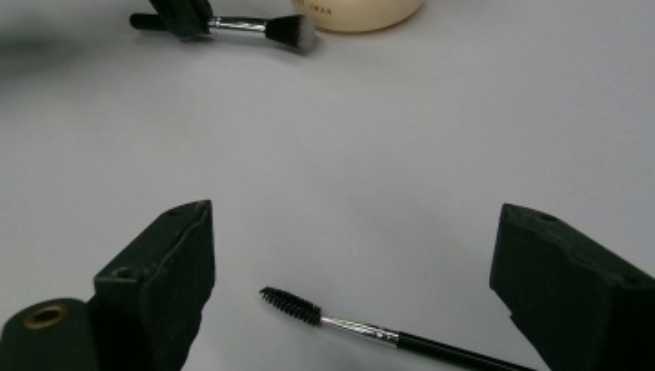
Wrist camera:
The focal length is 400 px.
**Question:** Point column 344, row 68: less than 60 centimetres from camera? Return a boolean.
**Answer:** True

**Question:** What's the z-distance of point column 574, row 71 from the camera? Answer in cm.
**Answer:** 23.6

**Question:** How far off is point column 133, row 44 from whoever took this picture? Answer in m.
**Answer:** 0.308

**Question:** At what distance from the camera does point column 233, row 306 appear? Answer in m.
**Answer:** 0.159

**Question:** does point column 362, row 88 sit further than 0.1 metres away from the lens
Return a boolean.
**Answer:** True

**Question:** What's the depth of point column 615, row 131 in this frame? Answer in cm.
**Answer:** 20.3

